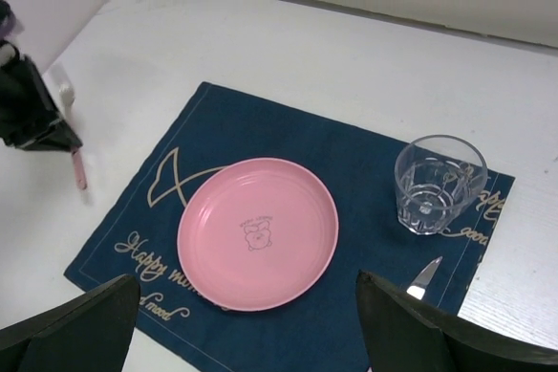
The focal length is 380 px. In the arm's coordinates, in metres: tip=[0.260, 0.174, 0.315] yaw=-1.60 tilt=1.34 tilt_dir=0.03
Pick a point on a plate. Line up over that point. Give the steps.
Plate: pixel (259, 229)
Going straight down, the gripper lands at: (318, 368)
Offset right in the image ≈ -0.062 m
Offset up in the image ≈ 0.167 m
Image right, in the arm's axes = (cos(yaw), sin(yaw)) = (cos(-1.60), sin(-1.60)) = (-0.029, -1.000)
Image up, in the arm's axes = (-sin(yaw), cos(yaw)) = (1.000, -0.029)
Move = offset right · image right + offset up · image up = -0.062 · (-0.029, -1.000) + 0.167 · (1.000, -0.029) = (0.169, 0.057) m
Goal = tip + move = (0.260, 0.174) + (0.169, 0.057) = (0.429, 0.231) m
Distance to move = √(0.169² + 0.057²) = 0.178 m
Lined up to begin with (within 0.02 m)? 0.178 ≥ 0.02, so no
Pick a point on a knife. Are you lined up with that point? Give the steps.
Knife: pixel (418, 287)
Going straight down, the gripper lands at: (318, 368)
Offset right in the image ≈ 0.113 m
Offset up in the image ≈ 0.078 m
Image right, in the arm's axes = (cos(yaw), sin(yaw)) = (cos(-1.60), sin(-1.60)) = (-0.029, -1.000)
Image up, in the arm's axes = (-sin(yaw), cos(yaw)) = (1.000, -0.029)
Move = offset right · image right + offset up · image up = 0.113 · (-0.029, -1.000) + 0.078 · (1.000, -0.029) = (0.075, -0.115) m
Goal = tip + move = (0.260, 0.174) + (0.075, -0.115) = (0.335, 0.059) m
Distance to move = √(0.075² + (-0.115)²) = 0.137 m
Lined up (within 0.02 m)? 0.137 ≥ 0.02, so no
